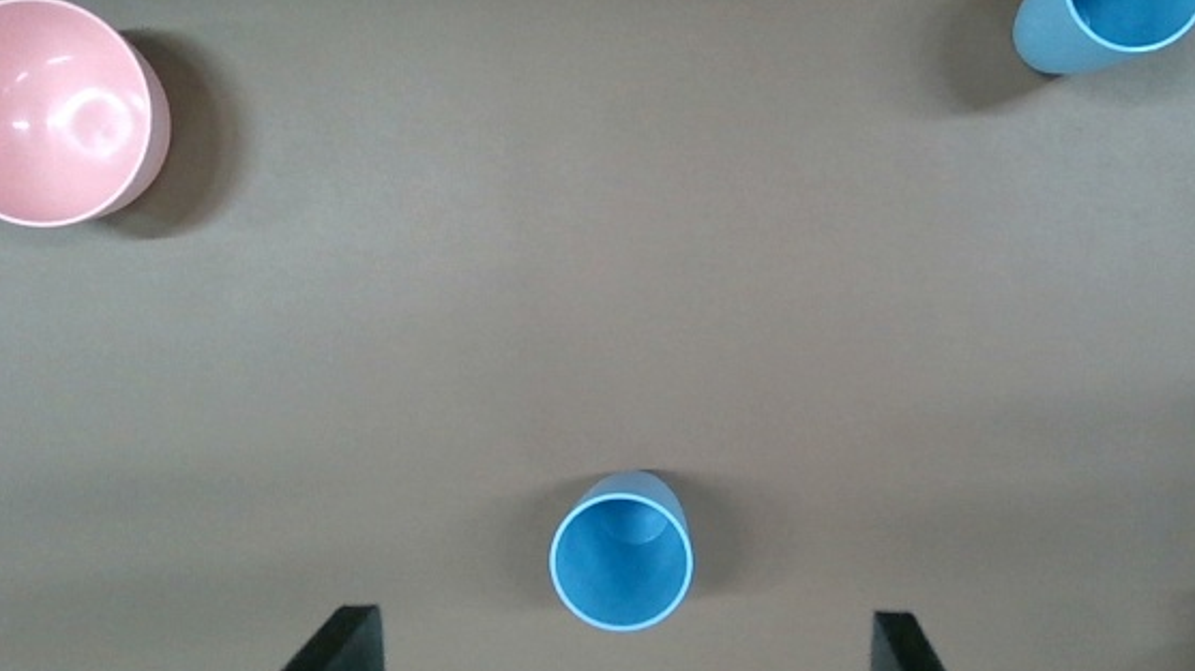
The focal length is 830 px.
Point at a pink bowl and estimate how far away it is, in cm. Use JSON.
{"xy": [80, 99], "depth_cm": 53.3}
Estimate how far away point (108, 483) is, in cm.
56.1
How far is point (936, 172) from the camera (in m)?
0.544
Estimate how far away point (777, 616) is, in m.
0.567
